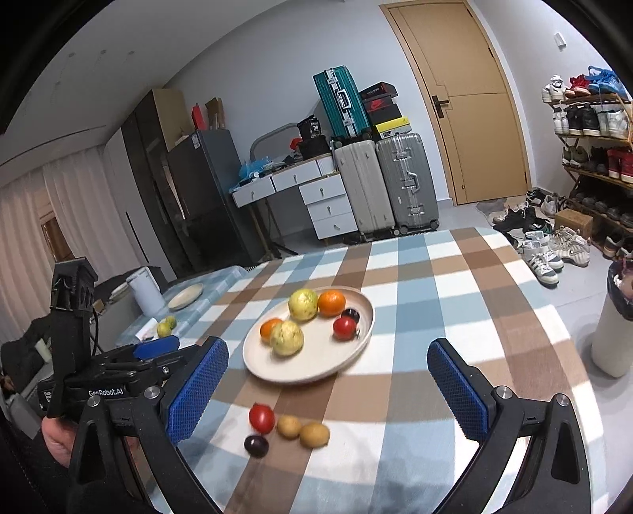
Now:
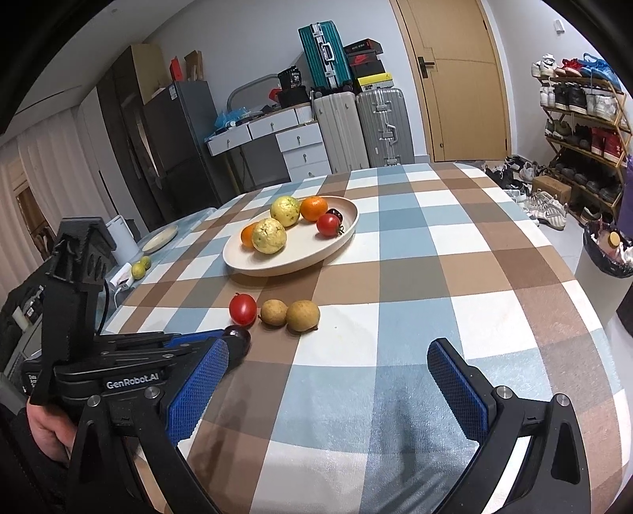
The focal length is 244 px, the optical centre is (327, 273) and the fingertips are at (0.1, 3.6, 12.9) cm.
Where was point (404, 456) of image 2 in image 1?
out of view
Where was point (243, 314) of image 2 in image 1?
[261, 423]
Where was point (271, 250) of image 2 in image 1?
[288, 352]
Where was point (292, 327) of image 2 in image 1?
[305, 443]
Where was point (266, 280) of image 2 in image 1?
[283, 387]
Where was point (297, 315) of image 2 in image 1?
[308, 437]
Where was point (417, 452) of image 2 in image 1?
out of view
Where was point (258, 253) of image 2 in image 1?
[276, 353]
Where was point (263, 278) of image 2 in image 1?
[280, 385]
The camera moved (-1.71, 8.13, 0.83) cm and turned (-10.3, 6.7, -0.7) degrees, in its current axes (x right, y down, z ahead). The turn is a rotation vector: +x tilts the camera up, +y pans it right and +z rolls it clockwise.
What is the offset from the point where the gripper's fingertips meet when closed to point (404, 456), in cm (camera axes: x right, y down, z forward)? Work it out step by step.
In image 1: out of view, so can't triangulate
Depth ≈ 11.1 cm
Right of the camera ≈ 4.7 cm
Down from the camera ≈ 11.1 cm
From the fingertips = (right, down, depth) − fingertips = (4.7, 11.1, 11.1) − (0.1, 3.6, 12.9) = (4.6, 7.5, -1.8) cm
Would the fingertips close on that exact spot? no
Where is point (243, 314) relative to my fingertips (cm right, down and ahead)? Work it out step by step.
In image 1: (261, 423)
Lens distortion: too large to triangulate
Depth ≈ 22.5 cm
Right of the camera ≈ -8.2 cm
Down from the camera ≈ 4.0 cm
From the fingertips = (right, down, depth) − fingertips = (-8.2, 4.0, 22.5) − (0.1, 3.6, 12.9) = (-8.3, 0.4, 9.6) cm
Would the fingertips close on that exact spot? no
